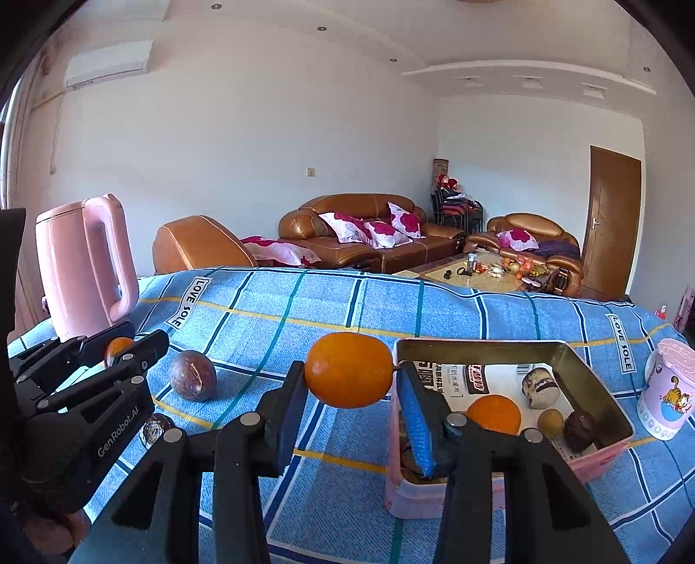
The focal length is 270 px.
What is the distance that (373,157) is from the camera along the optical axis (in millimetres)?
2999

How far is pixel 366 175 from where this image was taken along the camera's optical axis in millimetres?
3014

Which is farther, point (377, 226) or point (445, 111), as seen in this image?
point (445, 111)

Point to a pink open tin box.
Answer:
(603, 394)

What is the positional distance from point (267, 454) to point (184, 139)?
2374 mm

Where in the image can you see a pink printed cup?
(666, 388)

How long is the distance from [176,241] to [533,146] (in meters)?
4.367

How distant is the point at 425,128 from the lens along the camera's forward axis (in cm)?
352.6

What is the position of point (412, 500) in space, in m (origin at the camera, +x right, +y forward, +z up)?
(0.033, 0.108, -0.106)

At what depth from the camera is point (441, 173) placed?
12.701ft

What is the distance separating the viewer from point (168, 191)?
1621 millimetres

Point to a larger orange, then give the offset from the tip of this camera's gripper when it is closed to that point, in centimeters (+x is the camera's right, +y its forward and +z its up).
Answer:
(348,370), offset (-0.2, -2.7, 0.8)

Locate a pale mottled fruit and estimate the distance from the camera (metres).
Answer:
(540, 388), 0.185 metres

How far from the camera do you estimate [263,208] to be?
2.287 metres

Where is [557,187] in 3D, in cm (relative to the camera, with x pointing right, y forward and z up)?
(296.5, 270.3, 159.1)

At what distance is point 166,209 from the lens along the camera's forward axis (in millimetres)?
1657

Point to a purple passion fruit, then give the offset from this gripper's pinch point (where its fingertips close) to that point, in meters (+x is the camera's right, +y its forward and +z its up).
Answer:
[191,375], offset (-0.136, 0.062, -0.029)

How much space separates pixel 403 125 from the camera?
318.7 centimetres

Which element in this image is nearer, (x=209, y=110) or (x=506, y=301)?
(x=506, y=301)

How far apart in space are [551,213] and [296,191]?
136.38 inches

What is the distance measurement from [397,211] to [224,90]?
226.7 centimetres

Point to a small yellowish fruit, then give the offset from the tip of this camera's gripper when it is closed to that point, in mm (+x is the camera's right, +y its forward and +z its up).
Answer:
(551, 422), offset (166, 28, -66)

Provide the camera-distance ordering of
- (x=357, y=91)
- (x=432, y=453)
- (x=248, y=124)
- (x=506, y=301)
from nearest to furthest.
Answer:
(x=432, y=453), (x=506, y=301), (x=248, y=124), (x=357, y=91)
